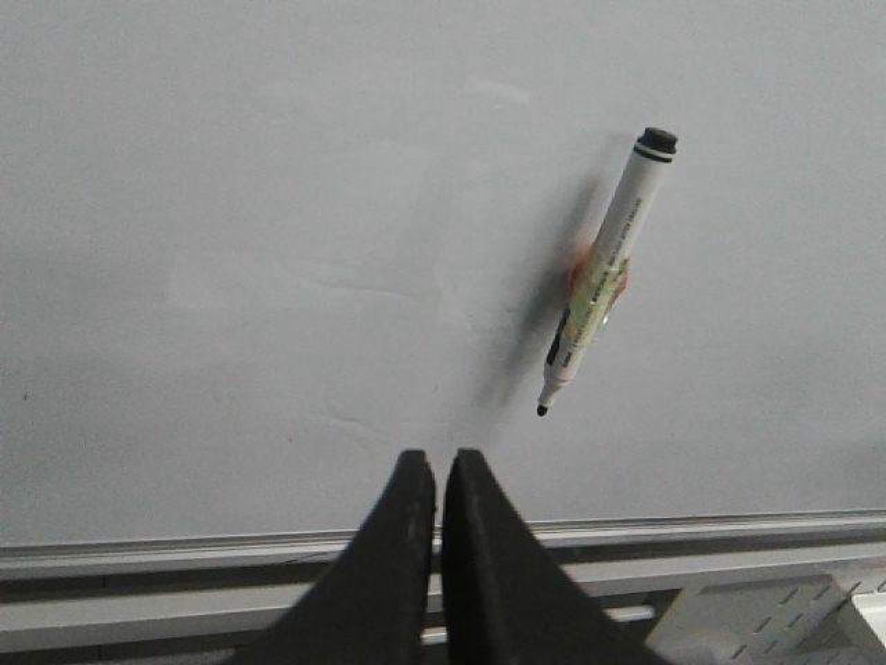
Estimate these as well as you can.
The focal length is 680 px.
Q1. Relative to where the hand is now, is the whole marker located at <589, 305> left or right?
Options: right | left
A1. right

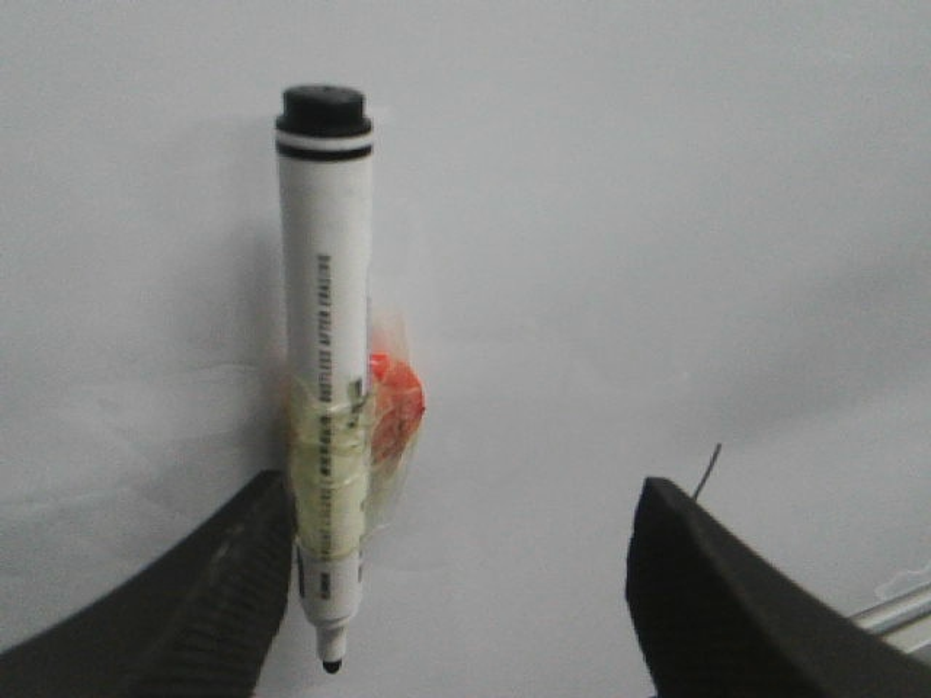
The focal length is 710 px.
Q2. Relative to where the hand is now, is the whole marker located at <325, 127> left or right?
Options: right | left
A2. left

